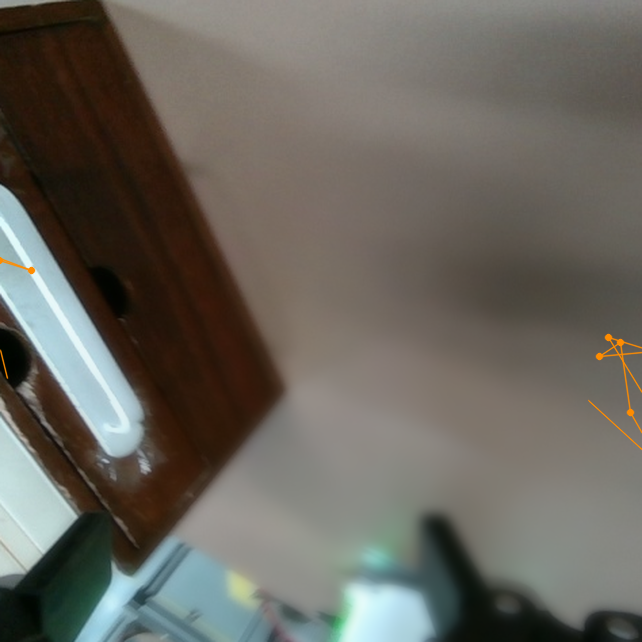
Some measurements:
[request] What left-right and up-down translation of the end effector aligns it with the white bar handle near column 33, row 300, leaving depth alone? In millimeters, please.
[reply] left 147 mm, up 43 mm
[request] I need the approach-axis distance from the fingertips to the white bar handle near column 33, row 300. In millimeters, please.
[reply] roughly 159 mm
